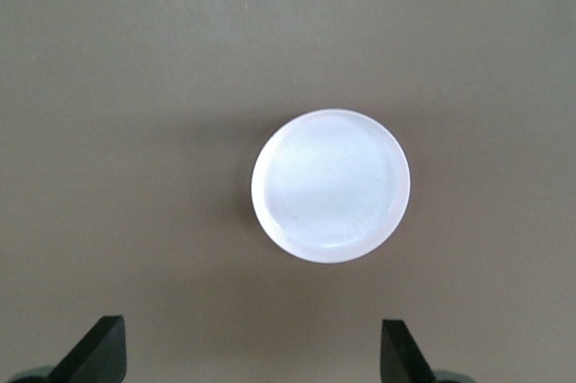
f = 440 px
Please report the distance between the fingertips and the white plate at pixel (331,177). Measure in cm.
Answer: Approx. 36.4 centimeters
